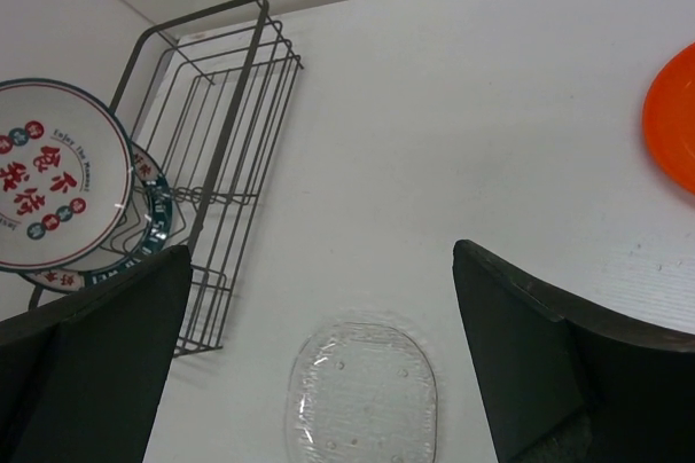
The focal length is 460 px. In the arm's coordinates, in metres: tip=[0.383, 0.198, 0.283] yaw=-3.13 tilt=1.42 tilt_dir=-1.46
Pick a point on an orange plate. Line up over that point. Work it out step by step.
Orange plate: pixel (679, 109)
Spot straight below the gripper: (509, 360)
Error right in the picture: about 0.157 m
Error up in the picture: about 0.157 m
Picture right, in the arm's axes = (cos(yaw), sin(yaw)) = (cos(-3.13), sin(-3.13)) = (-1.000, -0.012)
Picture up, in the arm's axes = (-sin(yaw), cos(yaw)) = (0.012, -1.000)
Move = error right * picture right + error up * picture up = 0.157 * (-1.000, -0.012) + 0.157 * (0.012, -1.000) = (-0.155, -0.159) m
New position = tip + move = (0.383, 0.198) + (-0.155, -0.159) = (0.228, 0.039) m
Length of the move = sqrt((-0.155)^2 + (-0.159)^2) = 0.222 m
Lined up to begin with (within 0.02 m)? 0.222 >= 0.02, so no
